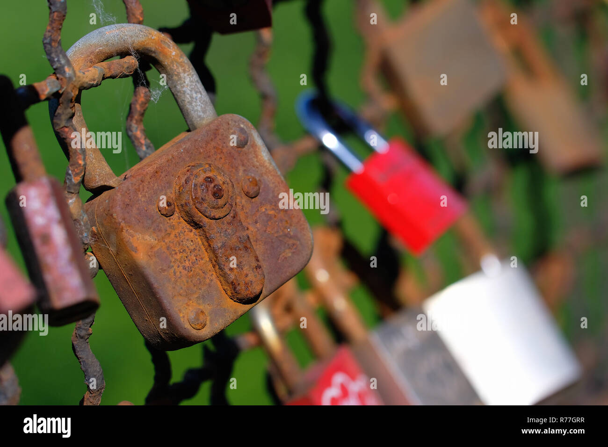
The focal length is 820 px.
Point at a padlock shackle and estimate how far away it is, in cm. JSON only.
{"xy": [153, 54], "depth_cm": 20.9}
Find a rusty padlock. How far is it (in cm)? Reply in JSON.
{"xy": [191, 211], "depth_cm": 19.6}
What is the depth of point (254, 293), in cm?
20.3
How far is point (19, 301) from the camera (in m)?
0.156
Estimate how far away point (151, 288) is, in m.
0.194
